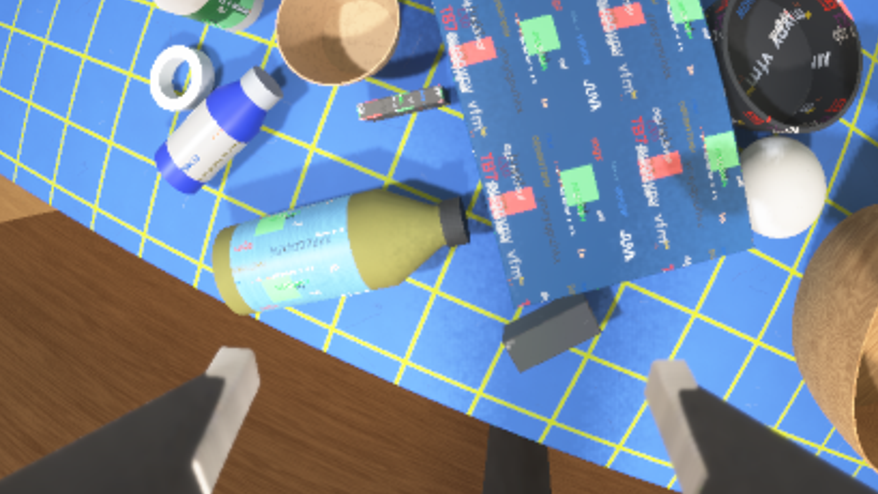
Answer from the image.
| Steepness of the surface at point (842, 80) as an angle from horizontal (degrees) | 89° |
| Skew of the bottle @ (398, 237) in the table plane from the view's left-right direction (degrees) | 13° |
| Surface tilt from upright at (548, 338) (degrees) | 90° |
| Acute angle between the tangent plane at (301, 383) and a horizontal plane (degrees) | 90° |
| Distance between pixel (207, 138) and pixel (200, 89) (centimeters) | 5 centimeters |
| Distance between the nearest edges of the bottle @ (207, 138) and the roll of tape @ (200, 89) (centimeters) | 1 centimeter |
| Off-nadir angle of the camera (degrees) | 13° |
